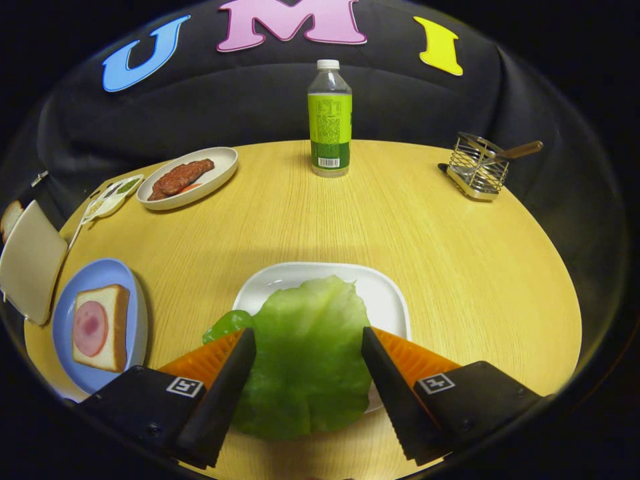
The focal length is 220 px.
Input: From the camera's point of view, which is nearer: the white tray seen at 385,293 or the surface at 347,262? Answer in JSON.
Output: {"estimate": "white tray seen at 385,293"}
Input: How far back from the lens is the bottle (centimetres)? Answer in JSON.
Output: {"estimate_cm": 25.4}
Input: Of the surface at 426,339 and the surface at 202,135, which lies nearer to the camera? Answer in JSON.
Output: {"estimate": "surface at 426,339"}
